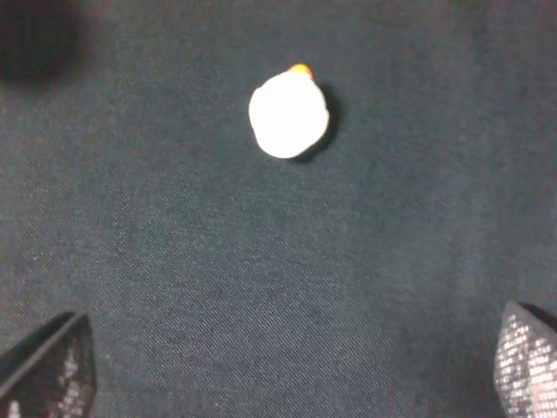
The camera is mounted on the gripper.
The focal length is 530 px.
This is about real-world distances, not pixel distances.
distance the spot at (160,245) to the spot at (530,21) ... 27.1 cm.
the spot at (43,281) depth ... 34.8 cm.
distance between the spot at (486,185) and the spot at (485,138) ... 2.9 cm.
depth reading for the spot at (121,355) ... 35.0 cm.
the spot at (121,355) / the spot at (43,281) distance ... 7.0 cm.
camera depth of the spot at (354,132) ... 33.7 cm.
